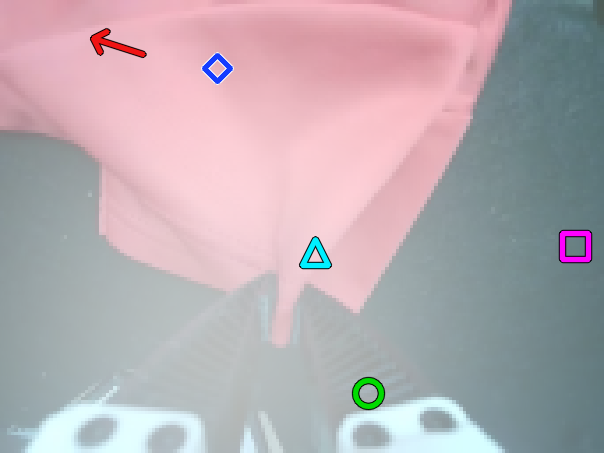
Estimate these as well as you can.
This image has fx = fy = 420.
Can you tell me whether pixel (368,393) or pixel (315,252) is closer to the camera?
pixel (368,393)
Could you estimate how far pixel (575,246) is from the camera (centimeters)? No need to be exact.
18
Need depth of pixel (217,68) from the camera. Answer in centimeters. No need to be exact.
14
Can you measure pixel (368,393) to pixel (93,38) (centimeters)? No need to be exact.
13
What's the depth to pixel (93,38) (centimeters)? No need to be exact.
14
